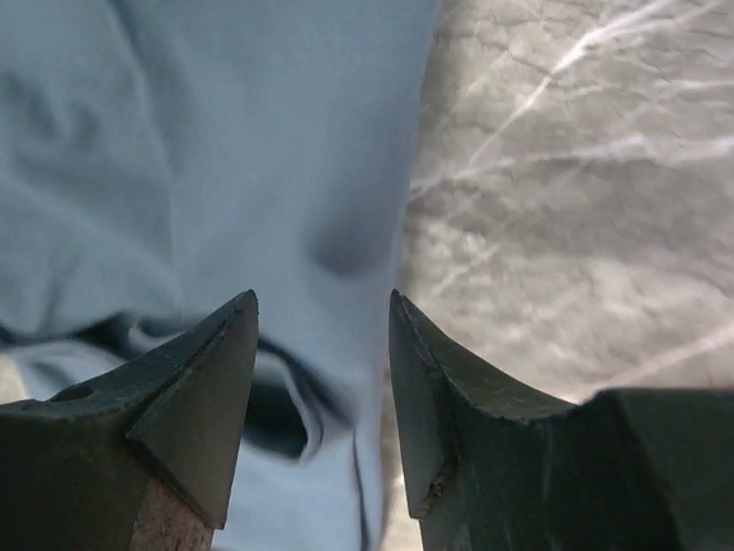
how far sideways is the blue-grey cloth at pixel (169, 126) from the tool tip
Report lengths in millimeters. left: 57
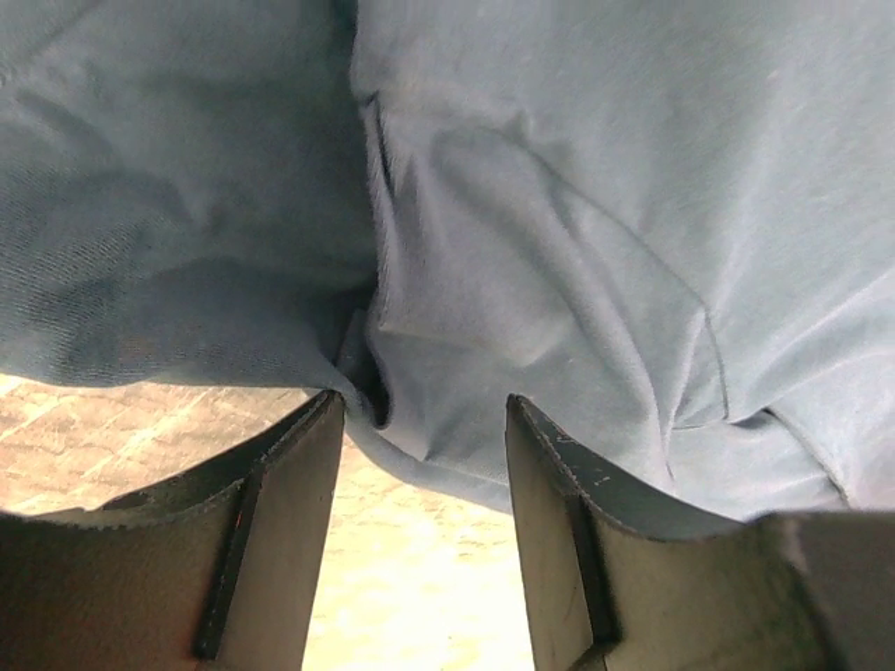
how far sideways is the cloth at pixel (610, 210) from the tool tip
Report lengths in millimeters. right: 55
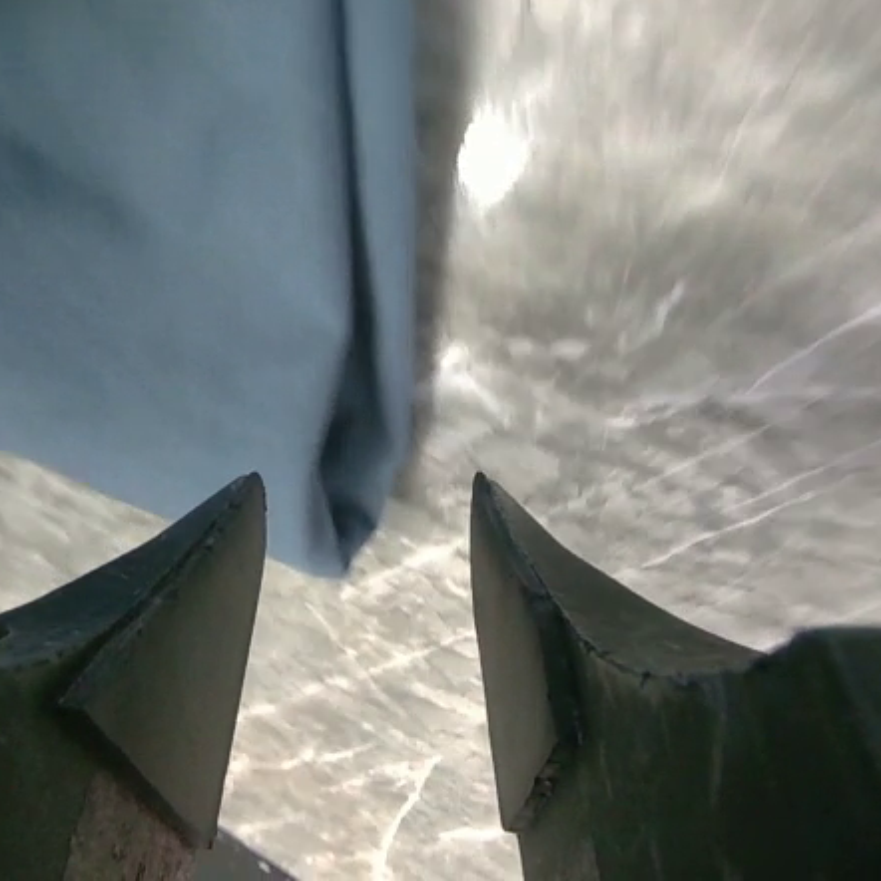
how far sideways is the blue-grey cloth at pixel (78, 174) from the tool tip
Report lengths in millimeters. left: 69
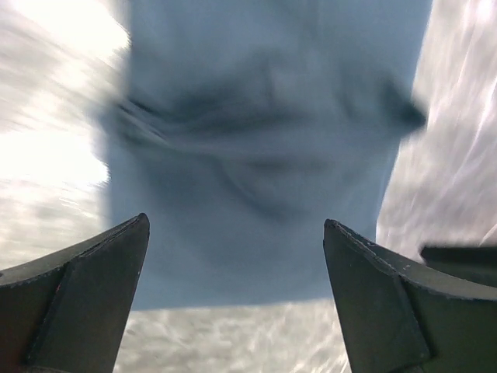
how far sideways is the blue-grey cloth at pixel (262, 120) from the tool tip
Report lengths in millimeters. right: 16
